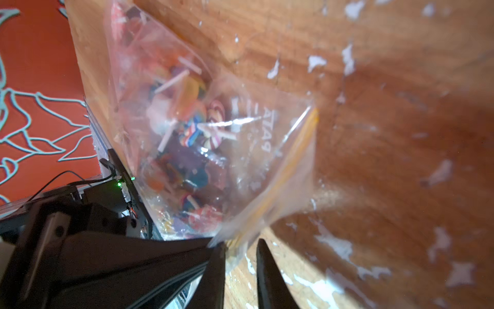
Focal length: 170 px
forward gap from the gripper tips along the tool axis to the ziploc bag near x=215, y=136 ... 3.7 cm.
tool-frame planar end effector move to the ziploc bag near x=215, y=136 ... 1.7 cm to the left, 4.7 cm up.
